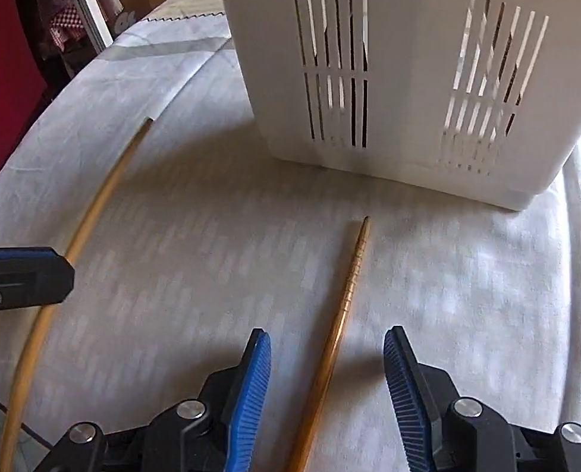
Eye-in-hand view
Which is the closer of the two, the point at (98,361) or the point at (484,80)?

That's the point at (484,80).

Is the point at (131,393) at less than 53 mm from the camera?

Nope

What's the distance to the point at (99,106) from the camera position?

The point at (99,106) sits about 242 mm away.

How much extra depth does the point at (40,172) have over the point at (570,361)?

108 mm, approximately.

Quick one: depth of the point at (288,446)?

The point at (288,446) sits about 112 mm away.

